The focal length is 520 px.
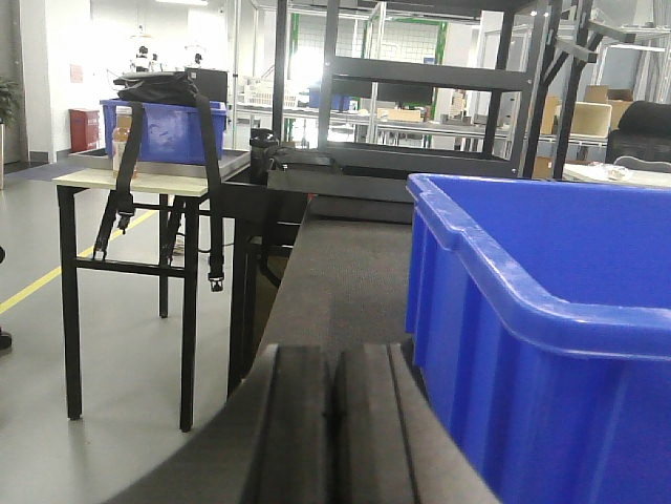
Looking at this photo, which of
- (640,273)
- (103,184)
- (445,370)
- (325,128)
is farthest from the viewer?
(325,128)

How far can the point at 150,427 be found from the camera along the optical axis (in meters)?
1.646

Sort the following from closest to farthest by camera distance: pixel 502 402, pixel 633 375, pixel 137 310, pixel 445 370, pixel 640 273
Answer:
1. pixel 633 375
2. pixel 502 402
3. pixel 445 370
4. pixel 640 273
5. pixel 137 310

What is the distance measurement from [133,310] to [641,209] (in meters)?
2.353

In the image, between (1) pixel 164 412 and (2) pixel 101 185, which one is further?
(1) pixel 164 412

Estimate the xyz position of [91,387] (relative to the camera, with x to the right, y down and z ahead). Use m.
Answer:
(-0.825, 0.567, 1.847)

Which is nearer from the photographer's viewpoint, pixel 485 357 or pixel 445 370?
pixel 485 357

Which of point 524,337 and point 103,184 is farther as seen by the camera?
point 103,184

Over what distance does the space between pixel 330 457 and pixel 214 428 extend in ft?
0.061

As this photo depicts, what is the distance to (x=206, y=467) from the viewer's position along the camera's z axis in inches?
2.76

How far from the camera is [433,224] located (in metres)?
0.357

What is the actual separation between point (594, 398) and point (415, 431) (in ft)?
0.553

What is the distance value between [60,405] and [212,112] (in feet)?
3.632

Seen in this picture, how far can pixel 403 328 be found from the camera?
570mm

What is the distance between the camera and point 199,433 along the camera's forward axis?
8.1 centimetres

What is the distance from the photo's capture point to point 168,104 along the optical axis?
5.078 ft

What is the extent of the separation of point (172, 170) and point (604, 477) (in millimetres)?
1505

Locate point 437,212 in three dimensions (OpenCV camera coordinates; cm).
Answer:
(7.7, -1.1, 35.0)

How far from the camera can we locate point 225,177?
159.0 cm

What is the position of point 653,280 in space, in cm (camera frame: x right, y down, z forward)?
(33.2, 5.3, 52.6)

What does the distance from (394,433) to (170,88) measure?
5.195 ft

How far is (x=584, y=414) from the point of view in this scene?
216mm

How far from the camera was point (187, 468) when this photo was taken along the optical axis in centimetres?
7.0
